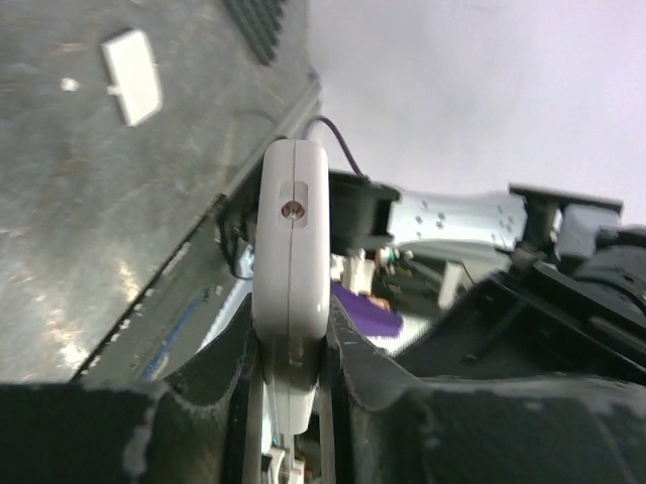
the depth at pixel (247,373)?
Around 3.2 in

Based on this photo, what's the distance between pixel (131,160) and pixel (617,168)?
Around 28.6 in

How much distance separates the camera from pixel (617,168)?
Around 27.6 in

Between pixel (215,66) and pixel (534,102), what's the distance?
Around 20.2 in

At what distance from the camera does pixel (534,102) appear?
Around 26.3 in

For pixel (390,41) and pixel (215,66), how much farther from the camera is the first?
Around 11.7 in

